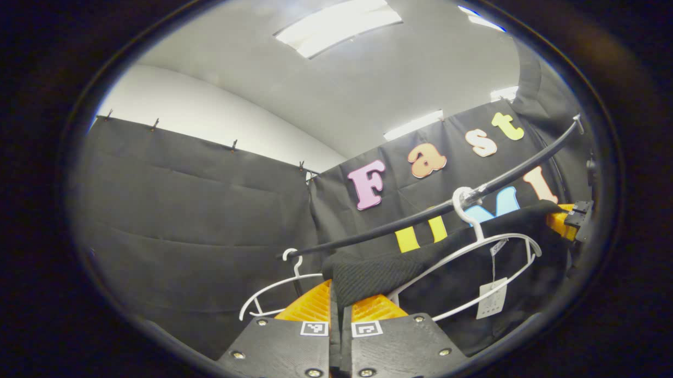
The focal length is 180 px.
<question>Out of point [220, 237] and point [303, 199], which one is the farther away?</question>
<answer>The farther one is point [303, 199].</answer>
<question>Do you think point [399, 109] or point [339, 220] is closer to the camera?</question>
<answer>Looks like point [339, 220].</answer>
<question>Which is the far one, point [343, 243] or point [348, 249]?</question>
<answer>Point [348, 249], I'd say.</answer>
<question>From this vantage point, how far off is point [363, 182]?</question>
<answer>Close to 1.180 metres.</answer>
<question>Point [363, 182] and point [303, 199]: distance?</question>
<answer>roughly 0.468 metres</answer>
